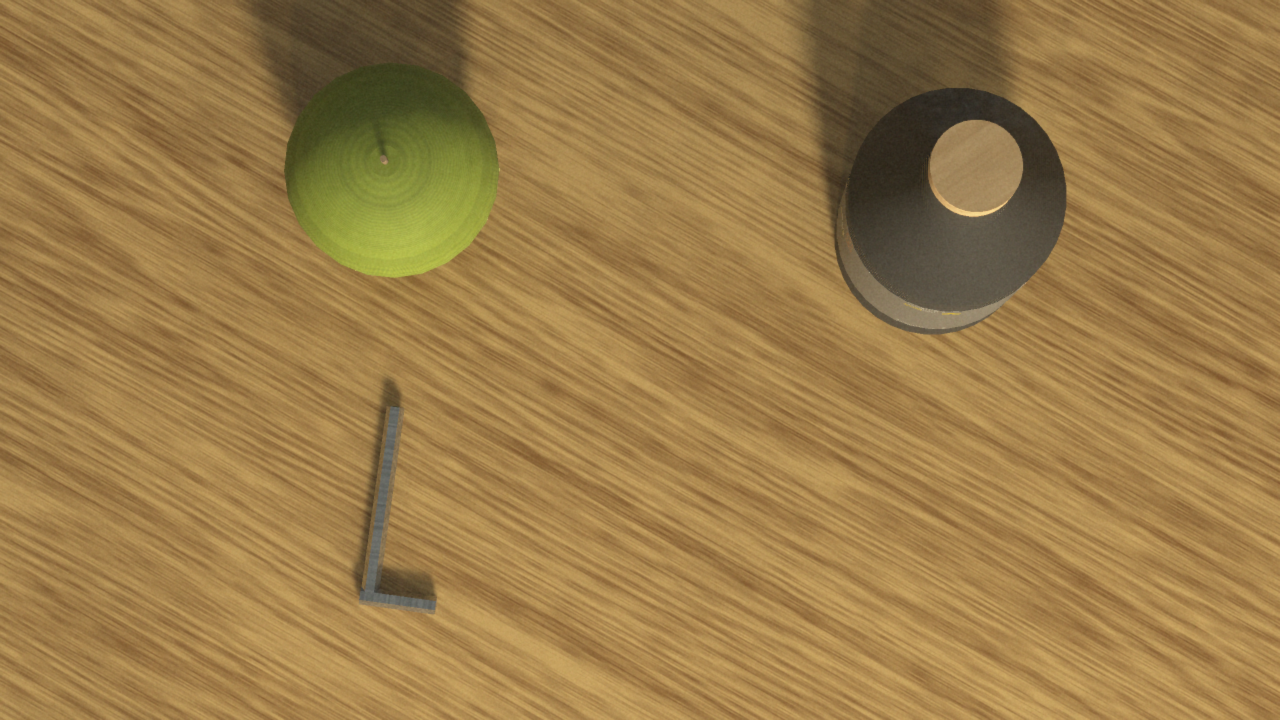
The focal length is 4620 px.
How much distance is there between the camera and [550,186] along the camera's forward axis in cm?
179.7

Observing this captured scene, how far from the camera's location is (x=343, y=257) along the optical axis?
5.726ft

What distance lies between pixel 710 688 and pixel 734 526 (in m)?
0.063

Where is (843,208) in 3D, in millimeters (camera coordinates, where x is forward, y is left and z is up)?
(1668, -73, 55)

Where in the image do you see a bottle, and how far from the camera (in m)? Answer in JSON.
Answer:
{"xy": [948, 210], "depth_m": 1.519}

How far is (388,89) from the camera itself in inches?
68.23

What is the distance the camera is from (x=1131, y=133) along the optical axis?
179.4 cm

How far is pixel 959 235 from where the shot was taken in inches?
61.40

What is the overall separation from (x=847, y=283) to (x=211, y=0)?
0.890 feet

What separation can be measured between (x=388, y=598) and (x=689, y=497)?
123 millimetres

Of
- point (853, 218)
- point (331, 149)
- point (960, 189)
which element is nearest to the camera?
point (960, 189)

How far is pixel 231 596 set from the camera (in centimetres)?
179.1

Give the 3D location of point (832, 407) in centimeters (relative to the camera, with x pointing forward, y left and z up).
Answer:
(179.1, -7.5, -1.8)

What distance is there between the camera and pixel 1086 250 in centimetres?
179.2

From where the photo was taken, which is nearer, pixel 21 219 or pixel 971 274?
pixel 971 274

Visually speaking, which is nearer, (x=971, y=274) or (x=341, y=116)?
(x=971, y=274)

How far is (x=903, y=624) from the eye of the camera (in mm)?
1786

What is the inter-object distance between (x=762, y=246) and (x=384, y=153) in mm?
163
